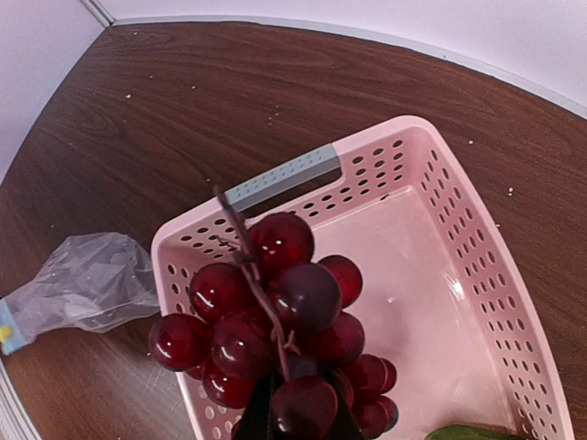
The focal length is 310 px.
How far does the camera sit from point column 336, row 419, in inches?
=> Point column 336, row 419 sits about 2.5 in away.
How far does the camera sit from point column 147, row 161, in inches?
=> Point column 147, row 161 sits about 13.9 in away.
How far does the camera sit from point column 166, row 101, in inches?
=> Point column 166, row 101 sits about 15.1 in away.
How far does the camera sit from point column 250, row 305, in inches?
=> Point column 250, row 305 sits about 3.6 in away.
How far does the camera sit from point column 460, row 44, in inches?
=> Point column 460, row 44 sits about 11.1 in away.
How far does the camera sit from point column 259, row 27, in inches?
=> Point column 259, row 27 sits about 15.2 in away.
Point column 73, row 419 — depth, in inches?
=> Around 10.5 in.
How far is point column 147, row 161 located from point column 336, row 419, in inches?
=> Around 14.5 in, point to point.
